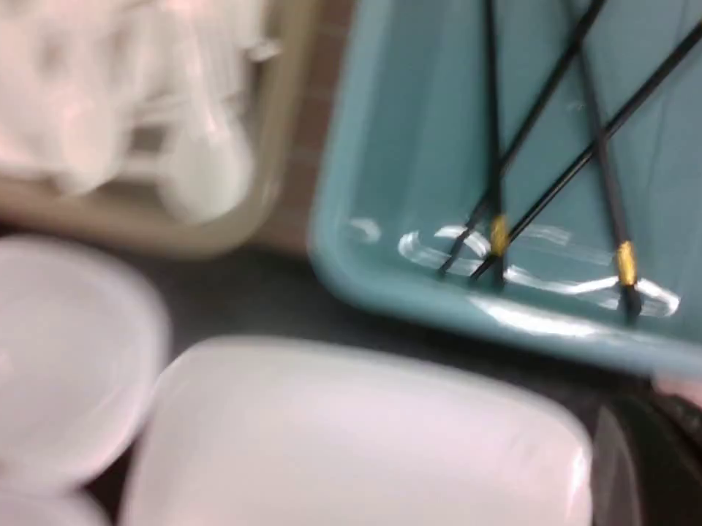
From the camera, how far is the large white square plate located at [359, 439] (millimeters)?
Roughly 349 millimeters
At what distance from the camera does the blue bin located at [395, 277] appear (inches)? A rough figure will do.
Roughly 11 inches
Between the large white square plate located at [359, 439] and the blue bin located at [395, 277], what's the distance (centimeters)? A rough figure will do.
Roughly 11 centimeters
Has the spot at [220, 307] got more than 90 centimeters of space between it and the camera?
No
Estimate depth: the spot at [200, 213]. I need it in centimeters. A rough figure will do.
Roughly 31 centimeters
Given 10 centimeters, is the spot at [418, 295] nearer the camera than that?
No
